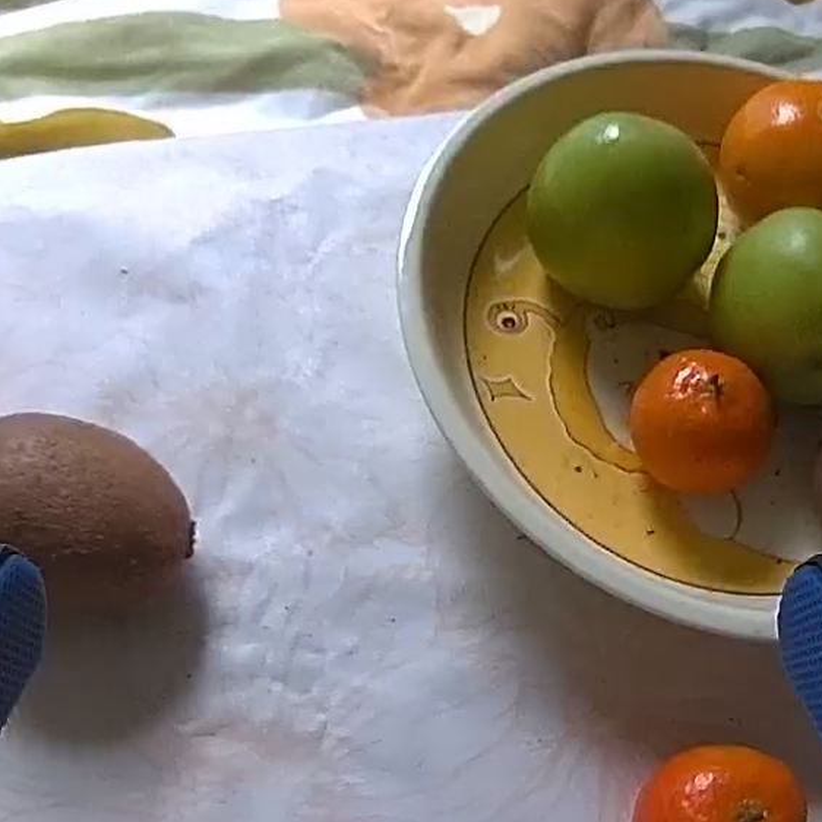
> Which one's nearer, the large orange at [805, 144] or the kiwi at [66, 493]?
kiwi
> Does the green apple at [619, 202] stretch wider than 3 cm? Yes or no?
yes
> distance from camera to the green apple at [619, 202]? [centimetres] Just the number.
23.0
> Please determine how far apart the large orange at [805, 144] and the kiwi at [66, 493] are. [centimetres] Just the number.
21.7
